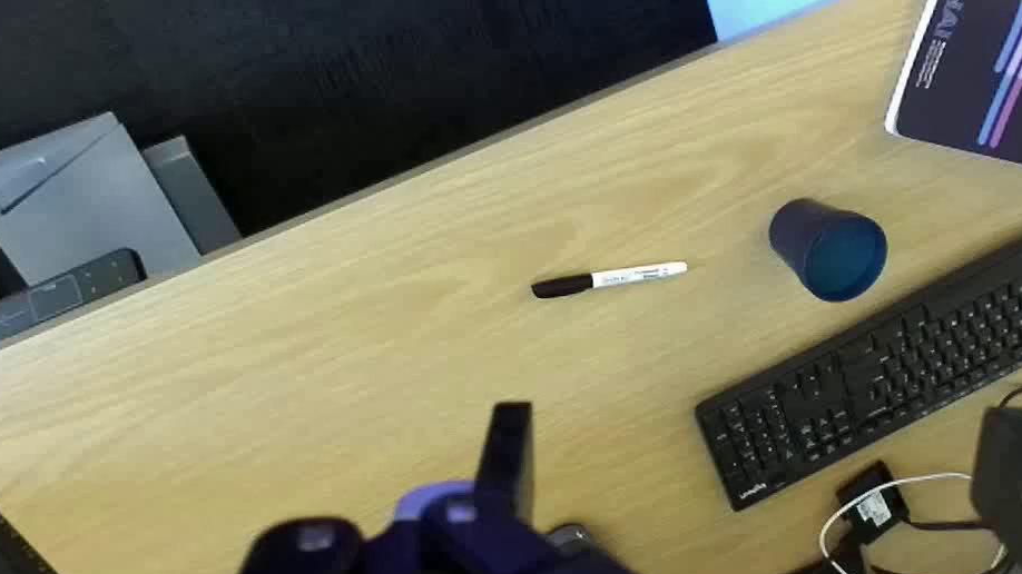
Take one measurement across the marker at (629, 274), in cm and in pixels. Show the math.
True span ≈ 13.8 cm
Opposite edges: (533, 292), (686, 264)
Span in the image = √((686 - 533)² + (292 - 264)²) = 156 px
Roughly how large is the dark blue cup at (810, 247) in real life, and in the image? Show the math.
True span ≈ 10.0 cm
Opposite edges: (769, 235), (882, 269)
Span in the image = √((882 - 769)² + (269 - 235)²) = 118 px
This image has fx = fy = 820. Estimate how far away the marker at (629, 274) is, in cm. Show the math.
Depth = focal length · true span / span in the image = 820 · 13.8 / 156 = 72.5 cm
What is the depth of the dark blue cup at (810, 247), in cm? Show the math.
Depth = focal length · true span / span in the image = 820 · 10.0 / 118 = 69.5 cm
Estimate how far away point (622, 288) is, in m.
0.723
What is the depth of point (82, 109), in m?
1.214
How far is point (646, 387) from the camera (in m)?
0.776
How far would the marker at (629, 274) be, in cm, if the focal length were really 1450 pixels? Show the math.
Depth = focal length · true span / span in the image = 1450 · 13.8 / 156 = 128.3 cm
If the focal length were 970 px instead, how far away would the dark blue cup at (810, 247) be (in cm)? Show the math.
Depth = focal length · true span / span in the image = 970 · 10.0 / 118 = 82.2 cm
